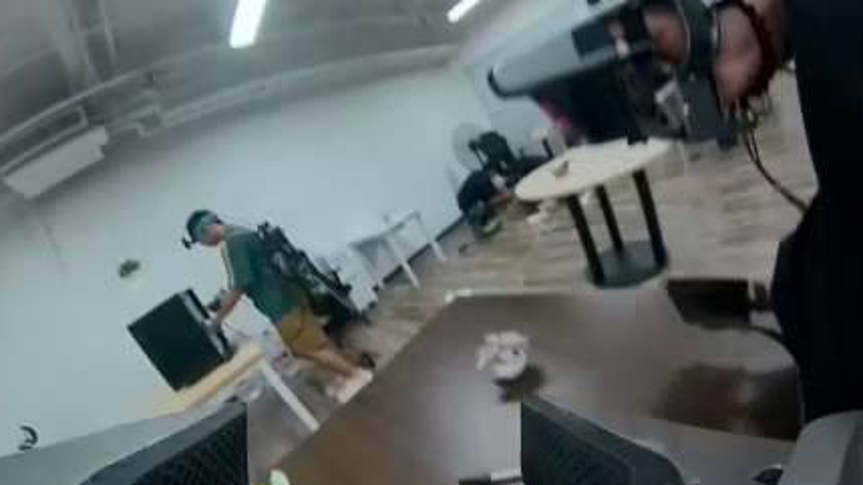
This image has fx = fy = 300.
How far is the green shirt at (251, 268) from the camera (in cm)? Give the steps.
Physical span ≈ 60.7 cm
Edges: (230, 239), (285, 315)
Apparent span = sqrt((285 - 230)^2 + (315 - 239)^2) = 94 px
Distance from the camera = focal length * physical span / apparent span = 300 * 60.7 / 94 = 193.7 cm
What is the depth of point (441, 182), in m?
4.739
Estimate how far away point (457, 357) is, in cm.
67.3
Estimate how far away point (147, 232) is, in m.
2.612
